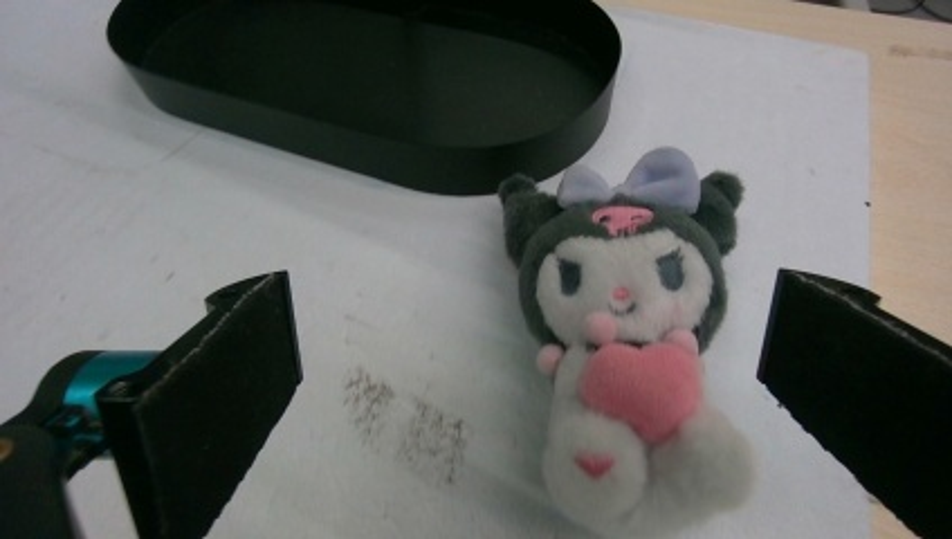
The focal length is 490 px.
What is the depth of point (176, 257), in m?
0.216
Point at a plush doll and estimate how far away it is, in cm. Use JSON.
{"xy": [616, 250], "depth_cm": 14.3}
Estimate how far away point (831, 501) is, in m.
0.150
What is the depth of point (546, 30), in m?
0.296
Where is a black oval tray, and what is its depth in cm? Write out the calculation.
Location: (441, 95)
Opposite edges: (149, 97), (609, 97)
Span in pixels = 609 - 149 = 460 px
Actual span: about 24.3 cm
Distance from the camera = focal length * actual span / span in pixels = 490 * 24.3 / 460 = 25.9 cm
